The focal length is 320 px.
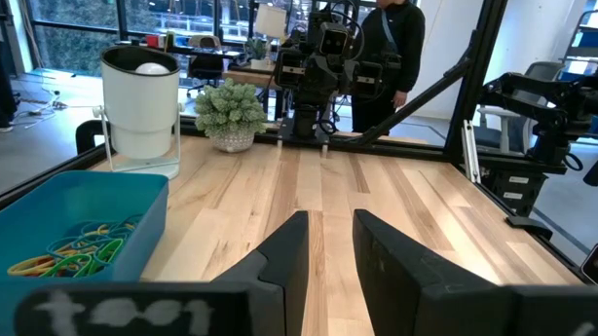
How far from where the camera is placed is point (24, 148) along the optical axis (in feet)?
8.786

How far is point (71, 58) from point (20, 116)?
1027 mm

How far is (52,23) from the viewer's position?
3837mm

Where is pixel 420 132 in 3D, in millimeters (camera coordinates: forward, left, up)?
(3084, -1196, 345)

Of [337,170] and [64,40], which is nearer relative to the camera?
[337,170]

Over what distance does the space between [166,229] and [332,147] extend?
1.487 feet

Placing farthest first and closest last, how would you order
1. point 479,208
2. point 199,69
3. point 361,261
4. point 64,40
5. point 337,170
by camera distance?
1. point 64,40
2. point 199,69
3. point 337,170
4. point 479,208
5. point 361,261

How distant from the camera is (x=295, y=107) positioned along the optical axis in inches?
28.68

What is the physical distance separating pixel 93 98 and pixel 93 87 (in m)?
0.323

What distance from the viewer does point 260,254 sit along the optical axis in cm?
7.3

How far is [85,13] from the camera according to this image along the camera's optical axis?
3760mm

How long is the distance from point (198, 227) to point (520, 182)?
771 millimetres

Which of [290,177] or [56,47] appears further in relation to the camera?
[56,47]

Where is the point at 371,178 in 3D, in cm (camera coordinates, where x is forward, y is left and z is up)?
(62.3, -14.4, -2.1)

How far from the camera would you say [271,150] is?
2.349 feet

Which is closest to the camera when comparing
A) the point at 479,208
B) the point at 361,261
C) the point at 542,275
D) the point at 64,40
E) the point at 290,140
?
the point at 361,261

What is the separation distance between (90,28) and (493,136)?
4579mm

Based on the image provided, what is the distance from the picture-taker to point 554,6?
335.1 centimetres

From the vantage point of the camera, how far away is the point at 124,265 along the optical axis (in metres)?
0.266

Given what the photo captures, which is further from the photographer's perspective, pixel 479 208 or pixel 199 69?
pixel 199 69

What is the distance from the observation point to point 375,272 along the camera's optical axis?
0.084 m

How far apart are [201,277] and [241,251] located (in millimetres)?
58

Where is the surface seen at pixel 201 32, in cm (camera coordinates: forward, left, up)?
(371.1, 114.6, 158.8)
